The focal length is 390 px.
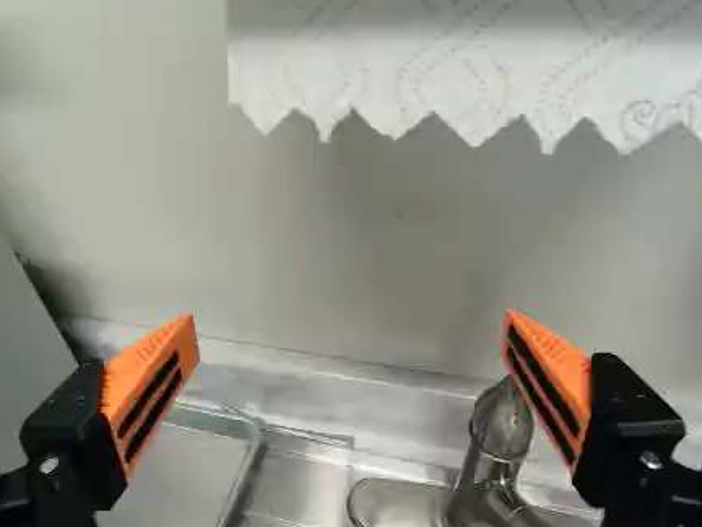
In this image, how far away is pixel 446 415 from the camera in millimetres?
462

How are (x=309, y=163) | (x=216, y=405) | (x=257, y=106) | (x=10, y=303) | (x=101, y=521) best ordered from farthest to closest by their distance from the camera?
(x=216, y=405)
(x=101, y=521)
(x=10, y=303)
(x=309, y=163)
(x=257, y=106)

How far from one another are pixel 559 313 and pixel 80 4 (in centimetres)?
50.2

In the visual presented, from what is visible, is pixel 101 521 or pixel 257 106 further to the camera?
pixel 101 521

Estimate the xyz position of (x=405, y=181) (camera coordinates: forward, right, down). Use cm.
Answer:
(33.2, 4.7, -7.1)

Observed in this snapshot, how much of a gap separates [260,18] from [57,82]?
0.342 meters

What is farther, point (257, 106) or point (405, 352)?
point (405, 352)

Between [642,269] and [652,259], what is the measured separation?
0.037ft

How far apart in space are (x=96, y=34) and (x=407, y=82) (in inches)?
12.97

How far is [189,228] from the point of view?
1.352 ft

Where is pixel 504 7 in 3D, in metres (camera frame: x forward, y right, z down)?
(0.102, 0.042, -0.071)

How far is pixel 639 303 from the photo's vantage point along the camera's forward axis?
0.359 metres

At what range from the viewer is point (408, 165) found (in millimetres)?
322

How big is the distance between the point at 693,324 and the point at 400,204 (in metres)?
0.292

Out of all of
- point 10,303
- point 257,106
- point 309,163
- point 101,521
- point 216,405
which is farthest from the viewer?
point 216,405

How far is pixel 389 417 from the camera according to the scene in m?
0.484

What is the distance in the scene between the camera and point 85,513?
3.82 inches

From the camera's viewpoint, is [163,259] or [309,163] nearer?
[309,163]

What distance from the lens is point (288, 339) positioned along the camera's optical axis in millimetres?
484

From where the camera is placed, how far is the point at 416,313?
1.369ft

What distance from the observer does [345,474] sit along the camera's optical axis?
46.9 centimetres

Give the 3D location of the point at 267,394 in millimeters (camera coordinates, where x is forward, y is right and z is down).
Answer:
(505, -106, 165)

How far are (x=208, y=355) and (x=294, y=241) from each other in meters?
0.211
